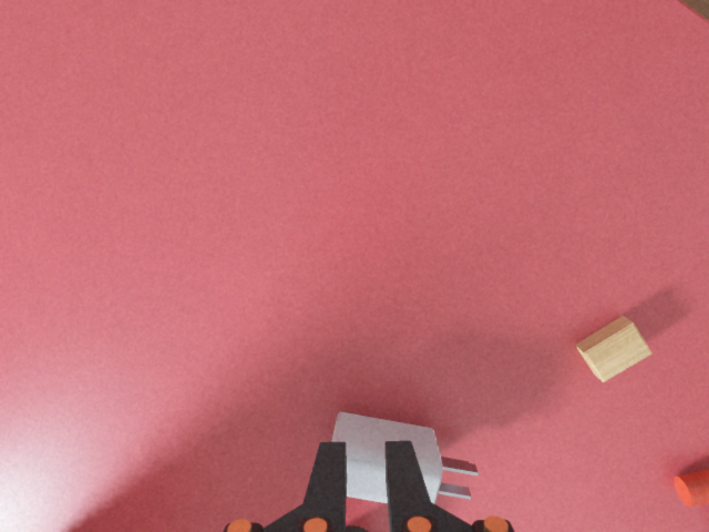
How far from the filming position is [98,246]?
22.6cm

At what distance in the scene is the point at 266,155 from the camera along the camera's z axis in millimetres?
215

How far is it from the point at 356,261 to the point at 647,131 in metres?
0.137

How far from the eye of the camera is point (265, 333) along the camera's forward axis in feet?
0.771

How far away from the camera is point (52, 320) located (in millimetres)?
235

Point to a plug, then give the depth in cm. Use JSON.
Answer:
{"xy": [371, 457], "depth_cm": 21.2}

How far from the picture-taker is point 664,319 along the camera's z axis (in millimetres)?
231

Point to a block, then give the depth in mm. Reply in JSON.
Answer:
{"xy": [614, 348], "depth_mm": 223}

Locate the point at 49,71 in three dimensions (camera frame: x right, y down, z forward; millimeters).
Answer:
(-129, -82, 207)

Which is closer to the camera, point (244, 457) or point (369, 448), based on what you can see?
point (369, 448)

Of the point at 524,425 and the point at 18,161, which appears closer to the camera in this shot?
the point at 18,161

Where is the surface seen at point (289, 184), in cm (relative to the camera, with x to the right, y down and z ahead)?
(-2.9, -3.6, 21.8)

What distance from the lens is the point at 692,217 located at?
0.719ft

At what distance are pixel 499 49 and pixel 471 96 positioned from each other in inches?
0.84

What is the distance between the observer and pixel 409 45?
0.203 meters

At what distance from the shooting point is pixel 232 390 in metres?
0.242

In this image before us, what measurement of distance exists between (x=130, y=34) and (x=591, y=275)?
0.226 m

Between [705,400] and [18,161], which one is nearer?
[18,161]

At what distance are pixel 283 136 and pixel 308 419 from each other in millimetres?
137
